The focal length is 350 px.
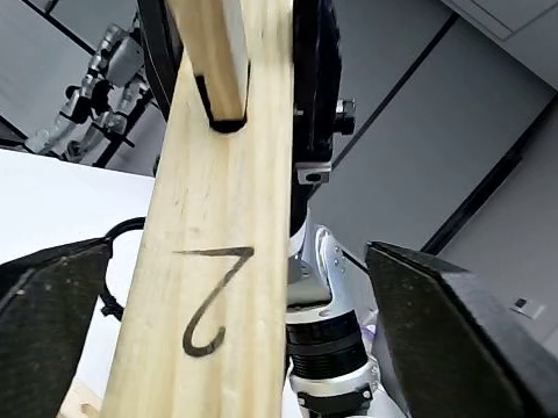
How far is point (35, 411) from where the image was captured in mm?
58

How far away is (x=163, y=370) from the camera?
7.2cm

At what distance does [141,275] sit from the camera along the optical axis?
83 mm

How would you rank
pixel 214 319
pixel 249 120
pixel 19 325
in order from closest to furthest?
pixel 19 325, pixel 214 319, pixel 249 120

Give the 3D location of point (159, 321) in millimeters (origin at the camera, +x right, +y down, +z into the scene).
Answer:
(-27, 26, 77)

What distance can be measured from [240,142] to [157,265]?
41 millimetres

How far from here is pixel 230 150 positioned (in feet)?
0.323

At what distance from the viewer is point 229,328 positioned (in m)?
0.076

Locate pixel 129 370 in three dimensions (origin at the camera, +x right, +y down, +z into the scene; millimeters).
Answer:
(-32, 35, 73)

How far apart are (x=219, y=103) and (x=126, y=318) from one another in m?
0.060

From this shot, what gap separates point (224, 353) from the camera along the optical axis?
0.074 m

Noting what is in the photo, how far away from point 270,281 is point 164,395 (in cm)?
3.3

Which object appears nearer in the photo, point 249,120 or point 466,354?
point 466,354

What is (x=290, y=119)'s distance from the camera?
0.104 m

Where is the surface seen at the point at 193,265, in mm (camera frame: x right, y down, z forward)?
(-21, 14, 84)

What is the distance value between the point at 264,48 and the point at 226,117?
32mm

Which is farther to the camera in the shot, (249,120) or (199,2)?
(249,120)

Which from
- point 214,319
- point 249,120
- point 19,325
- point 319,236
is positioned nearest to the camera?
point 19,325

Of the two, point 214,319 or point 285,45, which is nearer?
point 214,319

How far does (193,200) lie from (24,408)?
0.055 metres

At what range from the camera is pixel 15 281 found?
0.192 feet

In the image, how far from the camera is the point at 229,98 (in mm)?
95

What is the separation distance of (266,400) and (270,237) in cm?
3.6
